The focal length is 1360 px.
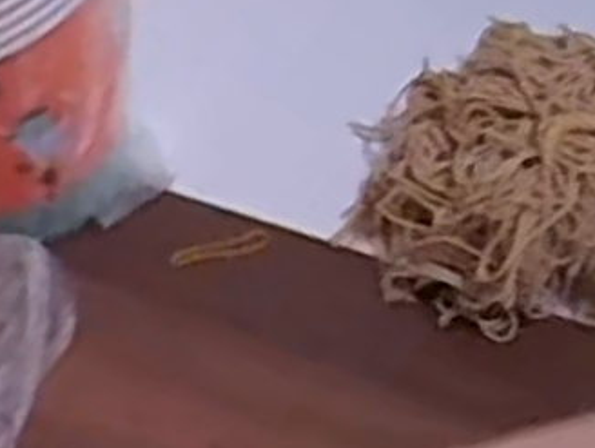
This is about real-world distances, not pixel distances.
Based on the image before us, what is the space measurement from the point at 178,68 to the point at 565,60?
1.601 ft

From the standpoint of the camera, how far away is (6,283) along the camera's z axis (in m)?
0.684

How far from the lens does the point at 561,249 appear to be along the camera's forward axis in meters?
0.658

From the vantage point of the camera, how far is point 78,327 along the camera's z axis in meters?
0.717

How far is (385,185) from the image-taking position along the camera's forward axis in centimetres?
71.9

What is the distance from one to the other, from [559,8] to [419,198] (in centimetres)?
37.8

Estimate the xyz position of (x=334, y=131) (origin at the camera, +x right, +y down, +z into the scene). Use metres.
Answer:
(0.032, -0.080, 1.168)

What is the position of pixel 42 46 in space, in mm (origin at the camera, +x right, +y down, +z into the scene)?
(-131, -92, 718)

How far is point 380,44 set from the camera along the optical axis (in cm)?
109.6

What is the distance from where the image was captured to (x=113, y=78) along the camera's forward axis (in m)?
0.768

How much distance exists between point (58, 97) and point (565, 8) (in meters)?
0.440

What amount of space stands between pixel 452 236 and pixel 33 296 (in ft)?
0.691

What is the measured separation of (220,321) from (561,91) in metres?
0.219

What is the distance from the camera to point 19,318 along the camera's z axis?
0.687 meters

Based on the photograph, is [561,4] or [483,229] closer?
[483,229]

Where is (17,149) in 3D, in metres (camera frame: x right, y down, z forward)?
(-0.150, -0.040, 0.752)

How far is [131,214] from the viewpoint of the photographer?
790 millimetres

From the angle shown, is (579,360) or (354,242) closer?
(579,360)

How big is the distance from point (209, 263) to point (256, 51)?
405mm

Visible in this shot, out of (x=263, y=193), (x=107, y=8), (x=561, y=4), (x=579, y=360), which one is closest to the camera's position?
(x=579, y=360)

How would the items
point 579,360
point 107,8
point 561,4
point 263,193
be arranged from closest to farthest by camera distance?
point 579,360
point 107,8
point 561,4
point 263,193

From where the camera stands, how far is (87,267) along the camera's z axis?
0.756 m
